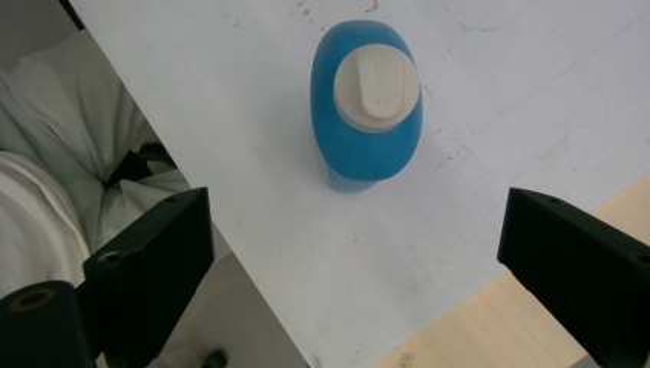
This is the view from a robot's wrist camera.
[INFO] the white cap at 376,80 camera range: 0.118 m
[INFO] required jaw opening for the white cap at 376,80: 0.031 m
